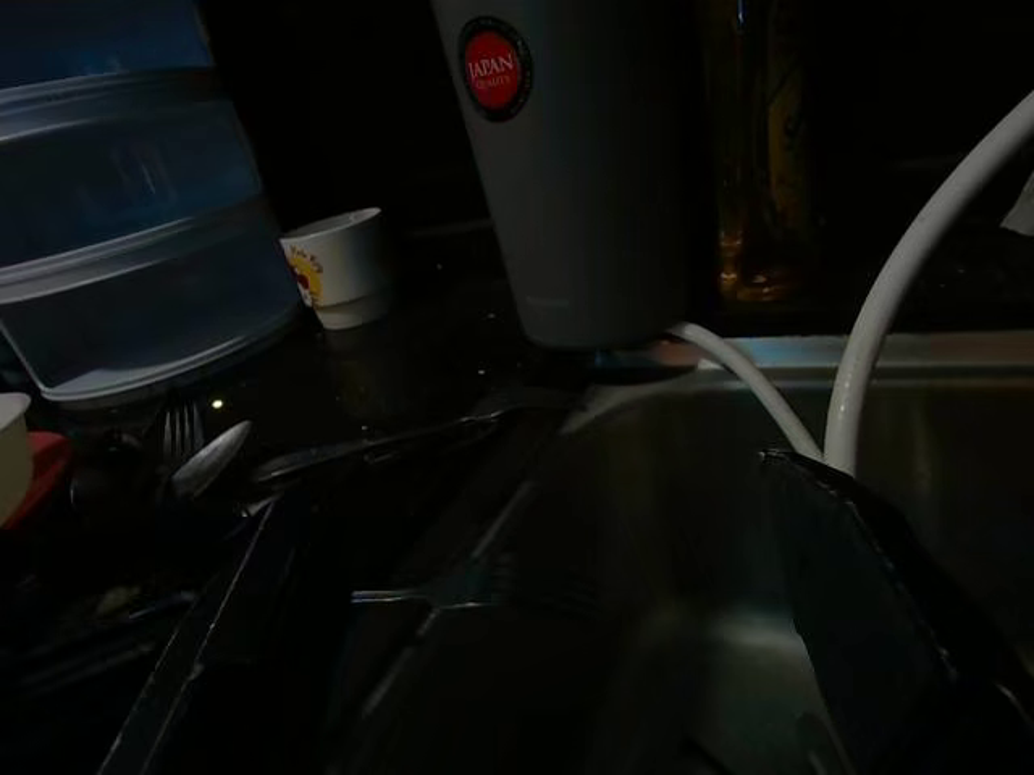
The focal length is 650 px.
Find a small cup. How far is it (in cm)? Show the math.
Pixel: (335, 254)
Edges: (299, 284), (388, 259)
Span in pixels = sqrt((388 - 299)^2 + (284 - 259)^2) = 92 px
Actual span ≈ 7.2 cm
Distance from the camera = focal length * actual span / span in pixels = 650 * 7.2 / 92 = 50.9 cm
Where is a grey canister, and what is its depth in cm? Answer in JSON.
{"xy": [575, 89], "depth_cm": 30.8}
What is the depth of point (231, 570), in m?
0.07
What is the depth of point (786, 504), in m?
0.10
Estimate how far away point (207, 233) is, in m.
0.49
